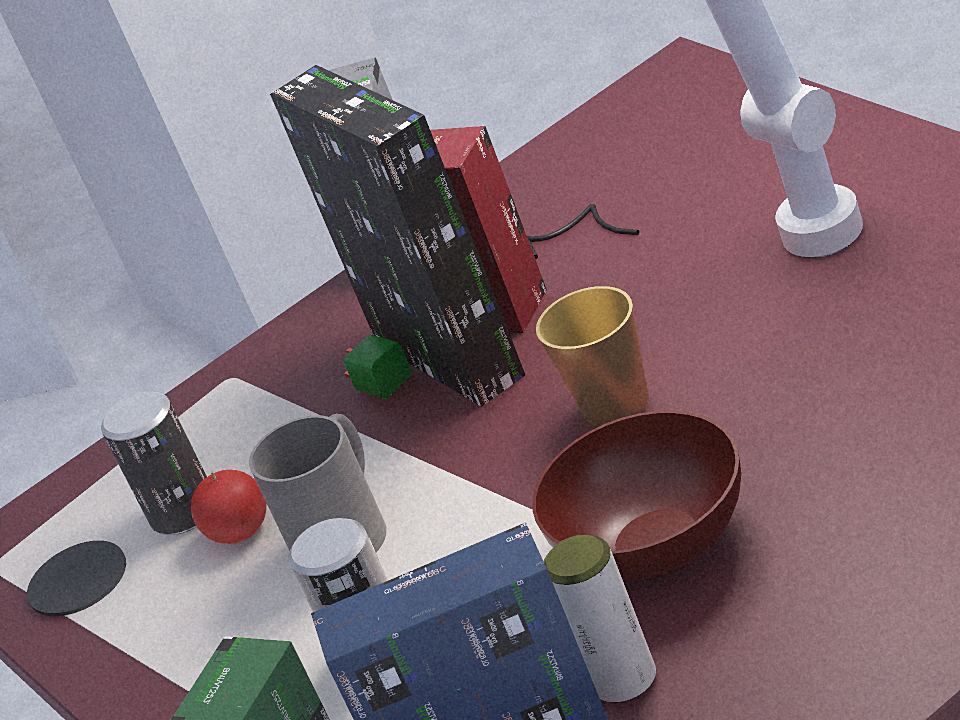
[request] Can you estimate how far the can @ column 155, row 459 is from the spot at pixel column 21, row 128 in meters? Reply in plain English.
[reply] Roughly 2.44 m in a straight line.
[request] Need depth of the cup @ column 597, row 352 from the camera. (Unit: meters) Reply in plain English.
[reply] About 2.17 m from the camera.
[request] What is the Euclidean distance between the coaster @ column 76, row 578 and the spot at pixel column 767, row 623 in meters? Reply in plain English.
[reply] Looks like 0.67 m.
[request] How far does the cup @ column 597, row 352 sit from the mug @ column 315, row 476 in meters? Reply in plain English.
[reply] Somewhere around 0.26 m.
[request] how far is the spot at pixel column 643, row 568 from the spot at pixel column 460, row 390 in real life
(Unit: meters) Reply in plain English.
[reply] About 0.39 m, straight-line.
